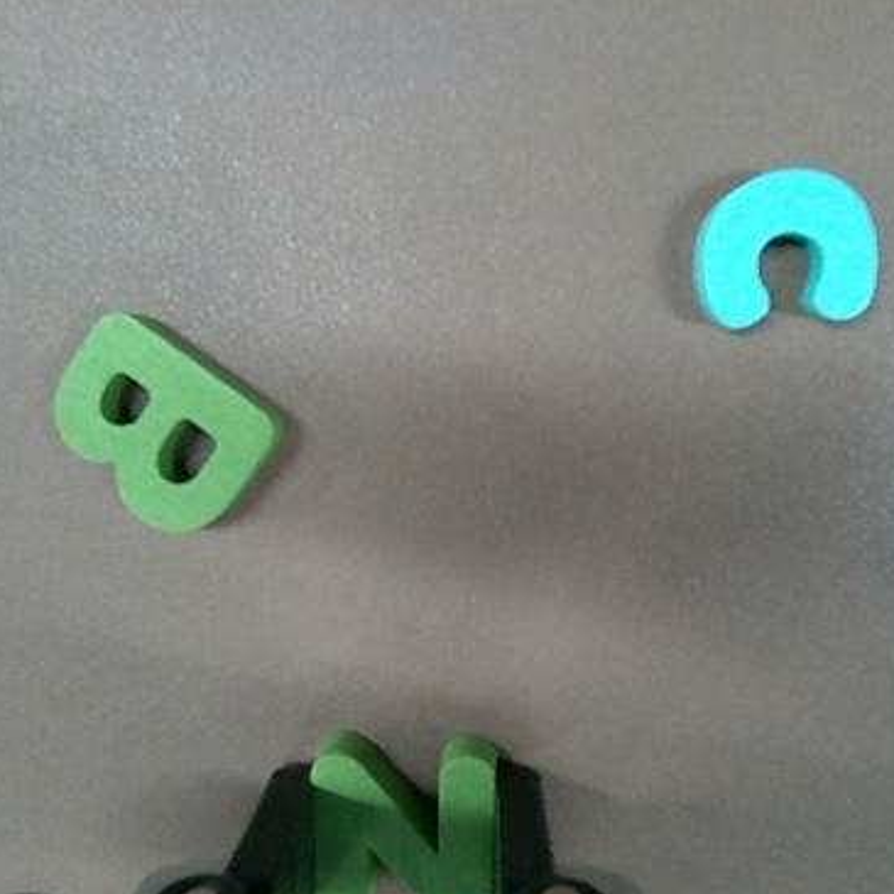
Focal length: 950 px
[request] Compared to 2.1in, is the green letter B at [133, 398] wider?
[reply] no
